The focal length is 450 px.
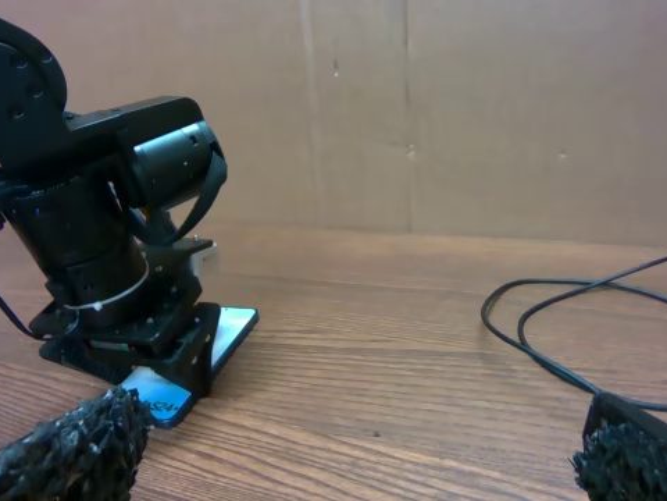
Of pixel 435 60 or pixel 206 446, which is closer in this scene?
pixel 206 446

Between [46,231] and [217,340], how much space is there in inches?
6.64

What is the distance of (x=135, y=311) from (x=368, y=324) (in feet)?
0.712

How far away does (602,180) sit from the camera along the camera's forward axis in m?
0.525

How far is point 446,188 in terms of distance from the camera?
0.605m

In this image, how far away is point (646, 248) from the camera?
524 millimetres

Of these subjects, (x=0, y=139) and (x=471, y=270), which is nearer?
(x=0, y=139)

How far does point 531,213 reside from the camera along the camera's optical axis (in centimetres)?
57.4

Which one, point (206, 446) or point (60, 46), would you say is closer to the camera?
point (206, 446)

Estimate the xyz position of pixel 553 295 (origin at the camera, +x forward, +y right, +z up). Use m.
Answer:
(0.455, 0.231, -0.048)

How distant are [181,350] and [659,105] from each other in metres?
0.543

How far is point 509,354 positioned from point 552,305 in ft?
0.311

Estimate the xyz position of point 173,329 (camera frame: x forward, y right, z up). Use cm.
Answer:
(32.1, -11.0, -5.4)

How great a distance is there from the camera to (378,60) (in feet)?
1.890

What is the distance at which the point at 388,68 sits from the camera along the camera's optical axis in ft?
1.887

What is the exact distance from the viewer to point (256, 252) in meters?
0.643

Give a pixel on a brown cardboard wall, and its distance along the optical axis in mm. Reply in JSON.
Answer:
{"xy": [484, 110], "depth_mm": 548}

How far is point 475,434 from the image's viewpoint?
31.2 cm
